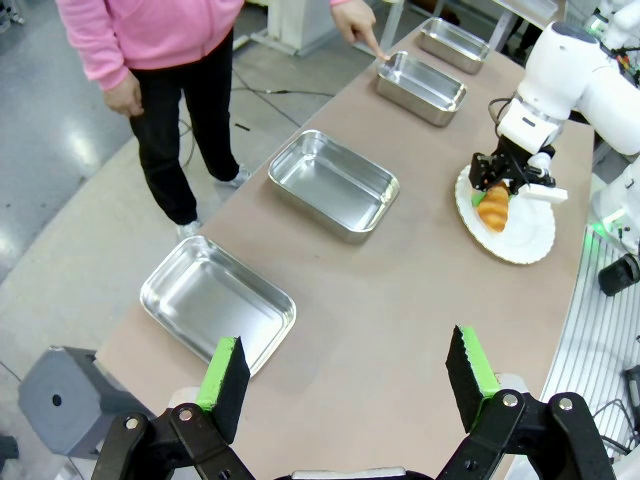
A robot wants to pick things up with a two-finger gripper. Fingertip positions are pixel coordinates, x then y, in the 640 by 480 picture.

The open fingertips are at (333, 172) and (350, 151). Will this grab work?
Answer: Yes

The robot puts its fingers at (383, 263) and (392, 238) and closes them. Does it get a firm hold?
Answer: No

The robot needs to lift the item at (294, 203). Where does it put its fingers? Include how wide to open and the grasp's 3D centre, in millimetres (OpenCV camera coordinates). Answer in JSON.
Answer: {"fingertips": [[370, 200], [397, 217]], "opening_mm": 50, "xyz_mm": [102, -58, 566]}

